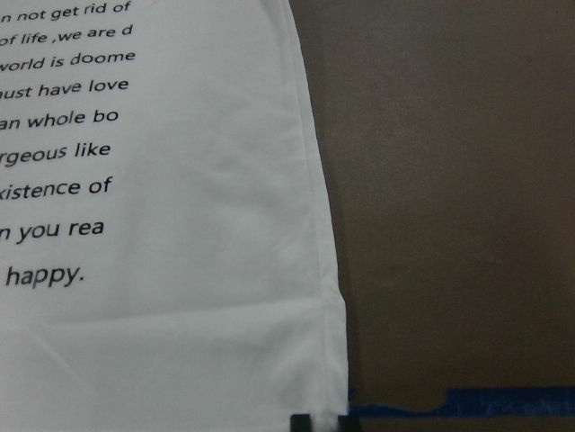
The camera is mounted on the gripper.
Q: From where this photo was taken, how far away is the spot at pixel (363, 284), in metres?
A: It's 0.180 m away.
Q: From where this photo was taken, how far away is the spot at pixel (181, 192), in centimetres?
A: 20.4 cm from the camera.
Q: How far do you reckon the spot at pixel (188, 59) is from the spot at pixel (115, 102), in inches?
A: 1.9 in or so.
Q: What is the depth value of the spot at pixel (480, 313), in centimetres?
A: About 17.2 cm from the camera.
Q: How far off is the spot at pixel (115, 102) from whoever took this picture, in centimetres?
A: Close to 23.2 cm.
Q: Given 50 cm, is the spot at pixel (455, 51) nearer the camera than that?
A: Yes
